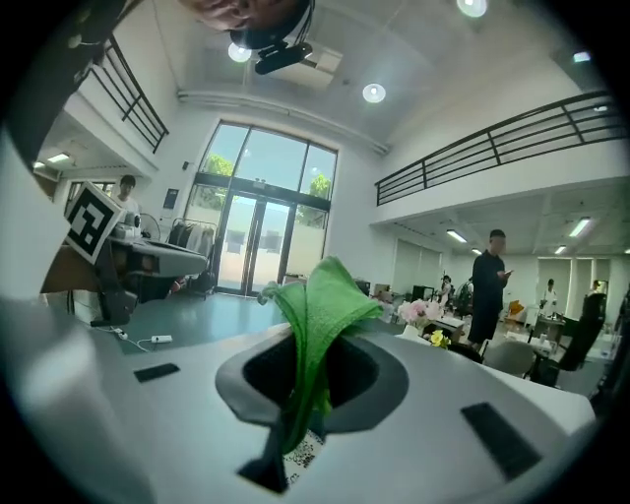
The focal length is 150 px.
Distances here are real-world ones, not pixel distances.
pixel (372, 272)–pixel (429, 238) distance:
3.03 meters.
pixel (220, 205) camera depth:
2.99 meters.
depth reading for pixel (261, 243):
3.29 meters.
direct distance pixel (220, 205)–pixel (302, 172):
2.16 meters.
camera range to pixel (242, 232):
3.16 meters.
